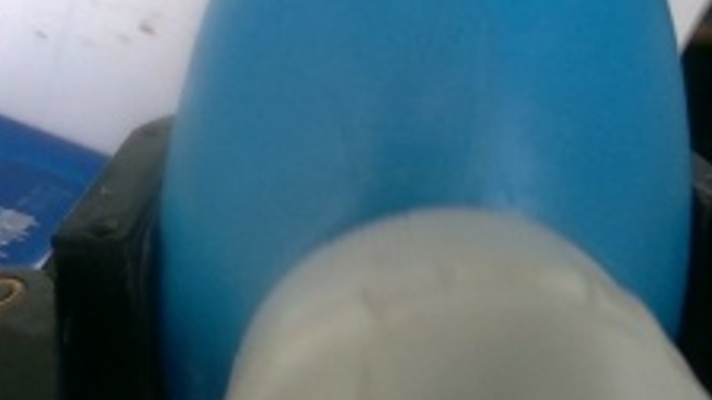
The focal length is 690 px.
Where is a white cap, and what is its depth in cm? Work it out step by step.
Position in the image: (446, 369)
Opposite edges: (243, 352), (675, 352)
Size in pixels = 675 - 243 = 432 px
Real size: about 3.5 cm
Depth = focal length * real size / size in pixels = 690 * 3.5 / 432 = 5.6 cm
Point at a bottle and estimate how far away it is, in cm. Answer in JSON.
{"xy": [430, 52], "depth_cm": 7.1}
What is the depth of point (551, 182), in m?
0.068
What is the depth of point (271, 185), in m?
0.070
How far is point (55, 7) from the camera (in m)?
0.362
